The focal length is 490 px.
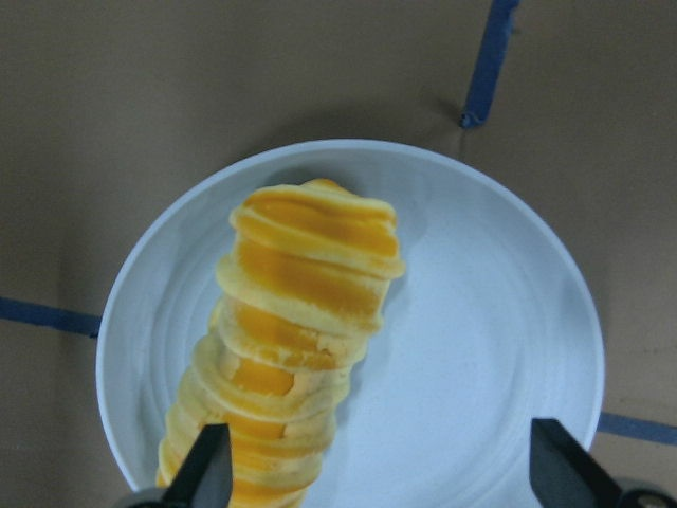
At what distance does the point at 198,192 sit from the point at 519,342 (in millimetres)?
145

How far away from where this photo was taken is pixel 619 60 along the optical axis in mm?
187

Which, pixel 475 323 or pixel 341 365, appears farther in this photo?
pixel 475 323

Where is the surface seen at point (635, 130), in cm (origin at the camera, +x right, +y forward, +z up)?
(11.6, 19.3, 4.9)

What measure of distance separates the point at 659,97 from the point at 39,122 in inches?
9.68

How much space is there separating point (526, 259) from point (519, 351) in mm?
46

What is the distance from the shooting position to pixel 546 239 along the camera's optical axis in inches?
6.95

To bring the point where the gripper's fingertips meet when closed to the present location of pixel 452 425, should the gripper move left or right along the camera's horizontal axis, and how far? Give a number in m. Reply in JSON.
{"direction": "right", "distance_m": 0.039}

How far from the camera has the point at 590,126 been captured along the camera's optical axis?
19.3cm

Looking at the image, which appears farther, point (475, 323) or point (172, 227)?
point (475, 323)

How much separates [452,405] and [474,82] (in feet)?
0.455

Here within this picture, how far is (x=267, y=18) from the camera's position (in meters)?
0.187

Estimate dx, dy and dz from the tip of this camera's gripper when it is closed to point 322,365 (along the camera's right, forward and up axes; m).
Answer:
(-0.018, 0.011, 0.019)

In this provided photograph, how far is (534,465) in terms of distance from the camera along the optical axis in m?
0.142

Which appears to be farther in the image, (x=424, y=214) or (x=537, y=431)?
(x=424, y=214)

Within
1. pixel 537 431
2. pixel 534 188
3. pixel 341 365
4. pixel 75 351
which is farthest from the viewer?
pixel 75 351

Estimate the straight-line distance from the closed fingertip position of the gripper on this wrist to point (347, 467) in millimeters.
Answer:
82

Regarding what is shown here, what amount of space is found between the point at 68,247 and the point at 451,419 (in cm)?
18.5

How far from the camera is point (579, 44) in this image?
0.611 feet

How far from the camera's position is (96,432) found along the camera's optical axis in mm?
233

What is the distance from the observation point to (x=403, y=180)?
0.601 ft

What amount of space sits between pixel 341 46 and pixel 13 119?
13.6 cm

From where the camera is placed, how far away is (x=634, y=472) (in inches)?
9.09

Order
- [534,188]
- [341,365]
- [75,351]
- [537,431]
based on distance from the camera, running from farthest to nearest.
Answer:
[75,351] > [534,188] > [341,365] > [537,431]

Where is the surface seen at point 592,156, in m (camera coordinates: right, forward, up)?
(0.101, 0.196, 0.039)

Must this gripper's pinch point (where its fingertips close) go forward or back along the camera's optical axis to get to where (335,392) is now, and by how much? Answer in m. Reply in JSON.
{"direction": "forward", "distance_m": 0.021}

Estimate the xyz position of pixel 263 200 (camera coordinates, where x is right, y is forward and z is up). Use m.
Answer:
(-0.026, 0.168, 0.018)
